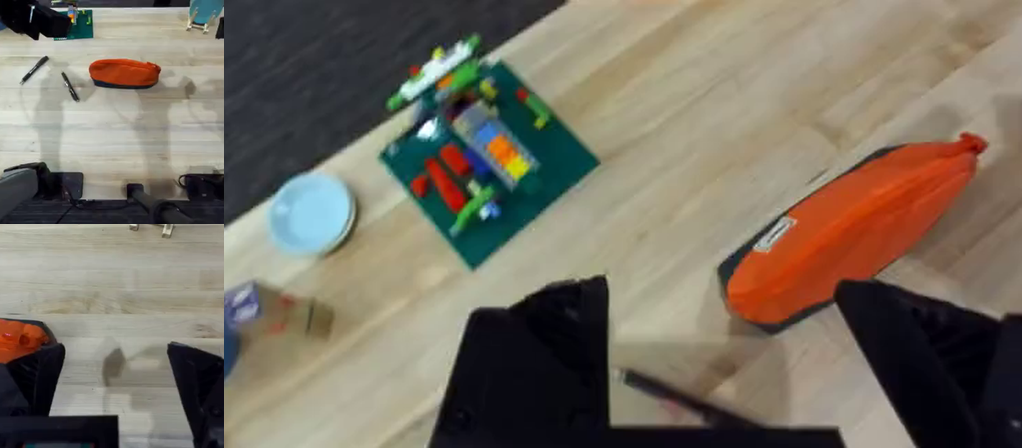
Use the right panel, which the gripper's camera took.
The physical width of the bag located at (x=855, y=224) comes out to eight centimetres.
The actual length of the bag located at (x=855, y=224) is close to twenty-three centimetres.
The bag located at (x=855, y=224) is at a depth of thirty-six centimetres.
